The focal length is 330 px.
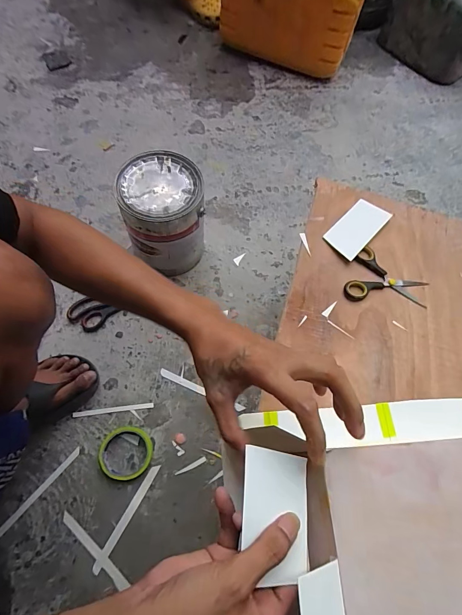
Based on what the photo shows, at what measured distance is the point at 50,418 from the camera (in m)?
0.62

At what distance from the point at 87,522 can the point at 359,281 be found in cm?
61.0

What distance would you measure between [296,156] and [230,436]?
34.20 inches

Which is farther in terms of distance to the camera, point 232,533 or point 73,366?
point 73,366

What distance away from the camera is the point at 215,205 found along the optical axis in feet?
2.81

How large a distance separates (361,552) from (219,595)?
0.12m

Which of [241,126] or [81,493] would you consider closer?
[81,493]

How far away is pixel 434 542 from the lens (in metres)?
0.26

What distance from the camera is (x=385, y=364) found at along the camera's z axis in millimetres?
464

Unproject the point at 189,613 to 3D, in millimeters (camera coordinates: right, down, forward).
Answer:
(-27, 195, 208)

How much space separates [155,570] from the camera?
0.25 m

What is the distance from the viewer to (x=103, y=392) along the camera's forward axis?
65.0cm

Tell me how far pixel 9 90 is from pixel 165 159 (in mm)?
719

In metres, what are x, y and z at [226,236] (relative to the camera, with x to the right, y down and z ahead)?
(-0.012, -0.174, 0.816)

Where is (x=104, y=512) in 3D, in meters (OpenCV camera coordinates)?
(-0.223, 0.361, 0.572)

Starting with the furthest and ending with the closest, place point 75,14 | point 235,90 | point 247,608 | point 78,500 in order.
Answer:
point 75,14
point 235,90
point 78,500
point 247,608

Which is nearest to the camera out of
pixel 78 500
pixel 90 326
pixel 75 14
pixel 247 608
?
pixel 247 608

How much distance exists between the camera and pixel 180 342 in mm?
700

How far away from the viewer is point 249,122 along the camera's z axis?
99.4cm

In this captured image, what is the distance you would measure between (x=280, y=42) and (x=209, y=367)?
1.26 meters

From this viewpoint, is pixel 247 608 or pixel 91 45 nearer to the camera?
pixel 247 608

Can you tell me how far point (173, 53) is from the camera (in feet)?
3.66

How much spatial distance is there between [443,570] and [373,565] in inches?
2.23
